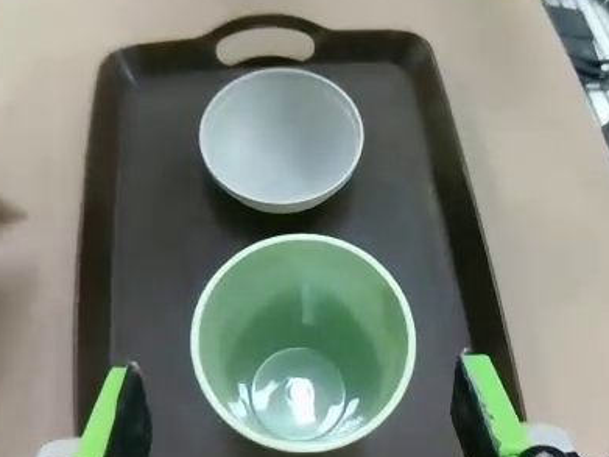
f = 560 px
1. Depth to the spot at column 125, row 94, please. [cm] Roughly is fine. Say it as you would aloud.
Forty-six centimetres
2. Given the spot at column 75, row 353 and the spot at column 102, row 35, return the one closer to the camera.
The spot at column 75, row 353
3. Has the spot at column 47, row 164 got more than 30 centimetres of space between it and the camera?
Yes
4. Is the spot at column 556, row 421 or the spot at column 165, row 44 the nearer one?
The spot at column 556, row 421
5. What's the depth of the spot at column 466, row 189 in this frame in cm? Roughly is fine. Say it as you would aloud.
Forty-one centimetres
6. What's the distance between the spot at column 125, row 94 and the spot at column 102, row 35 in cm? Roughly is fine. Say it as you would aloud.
Nine centimetres
